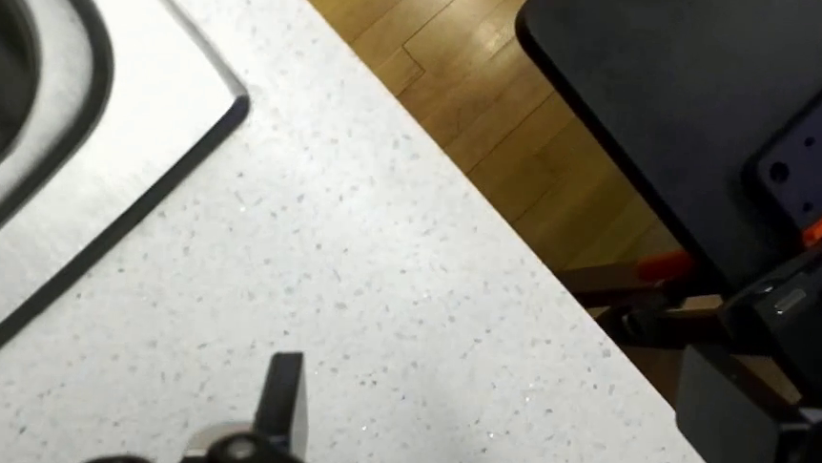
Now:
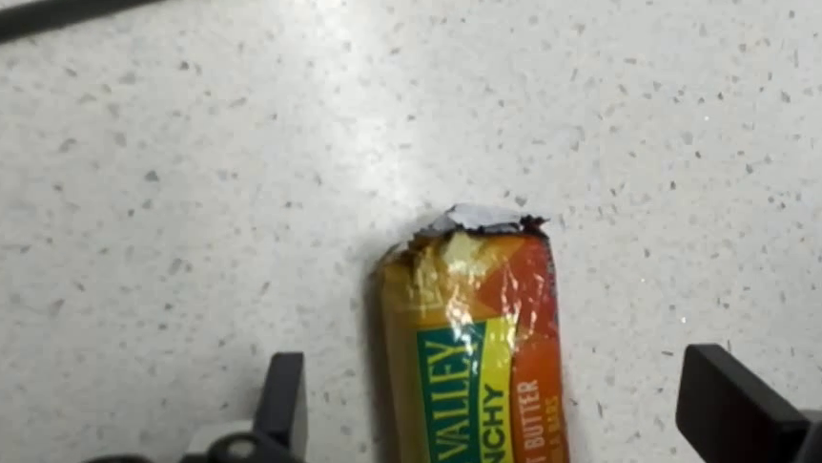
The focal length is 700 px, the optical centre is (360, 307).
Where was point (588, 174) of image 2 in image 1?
[166, 436]
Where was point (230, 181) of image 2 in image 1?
out of view
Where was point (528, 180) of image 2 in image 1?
out of view
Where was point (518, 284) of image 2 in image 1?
out of view
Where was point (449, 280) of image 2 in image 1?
out of view
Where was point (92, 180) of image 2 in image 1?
out of view
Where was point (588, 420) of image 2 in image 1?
out of view
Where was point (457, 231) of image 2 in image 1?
out of view
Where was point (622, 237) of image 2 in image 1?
out of view
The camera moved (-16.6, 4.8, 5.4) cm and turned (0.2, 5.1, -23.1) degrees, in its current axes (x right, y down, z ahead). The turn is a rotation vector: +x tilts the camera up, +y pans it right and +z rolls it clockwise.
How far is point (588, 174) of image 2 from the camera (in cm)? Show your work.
In image 1: (166, 436)
Lens distortion: small
Corrected for the turn = (166, 436) rotated by (-0.2, -5.1, 23.1) degrees = (61, 341)
Parallax in x = 61 - 588 = -527 px
Pixels from centre = 61 - 360 = -299 px
Depth = (focal length * move right - pixels from centre * move ahead) / parallax = (700 * (-16.6) - (-299) * 5.4) / (-527) = (-11620 - (-1614.6)) / (-527) = -10005.4 / (-527) = 19.0 cm
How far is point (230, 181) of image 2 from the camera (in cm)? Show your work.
In image 1: out of view, so can't triangulate
Estimated depth ~ 16.4 cm
